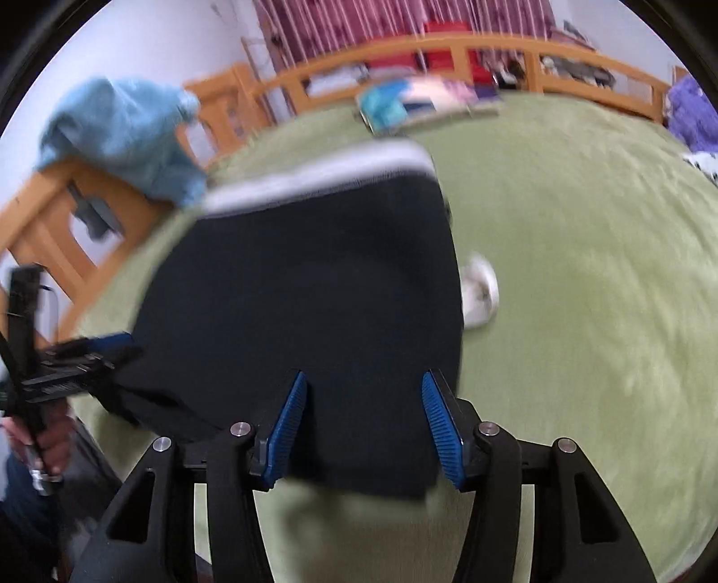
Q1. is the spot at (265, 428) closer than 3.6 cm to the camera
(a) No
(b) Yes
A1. a

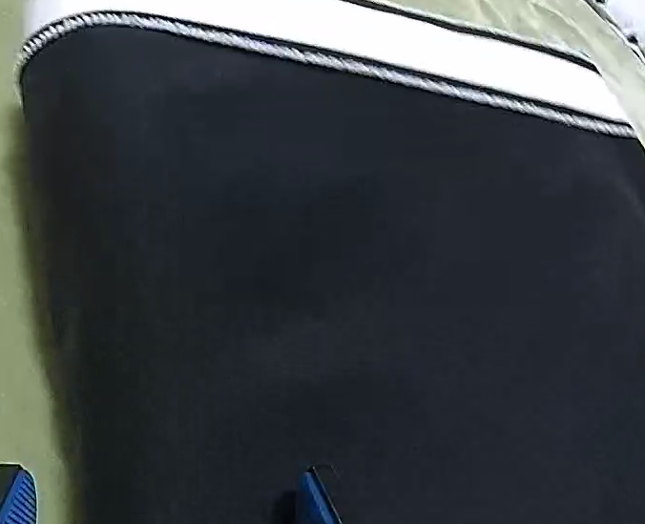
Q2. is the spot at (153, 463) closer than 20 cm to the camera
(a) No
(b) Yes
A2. b

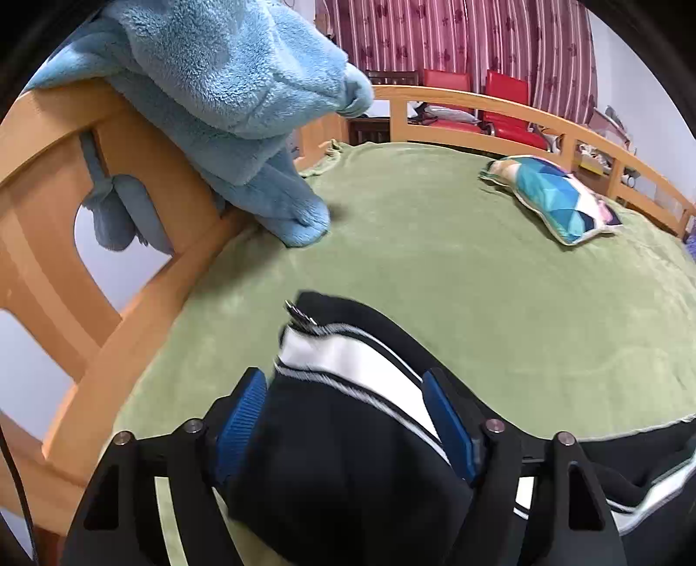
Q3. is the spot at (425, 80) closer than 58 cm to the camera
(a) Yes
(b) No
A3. b

